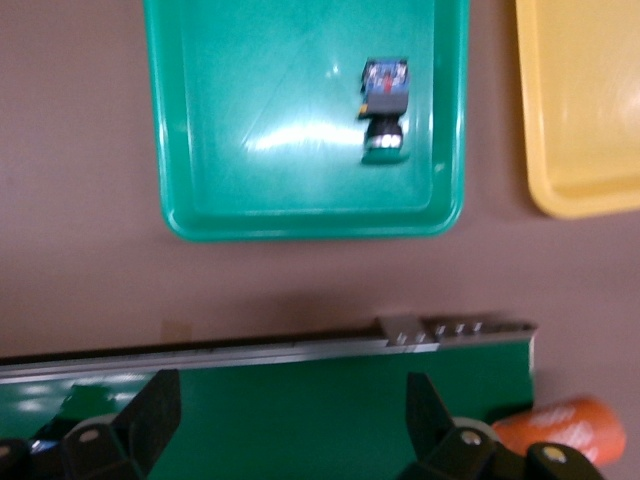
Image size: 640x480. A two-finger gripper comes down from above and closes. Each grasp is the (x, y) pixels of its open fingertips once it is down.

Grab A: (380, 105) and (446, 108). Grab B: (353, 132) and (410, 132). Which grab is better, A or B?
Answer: B

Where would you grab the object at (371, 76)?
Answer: [[348, 112], [413, 116]]

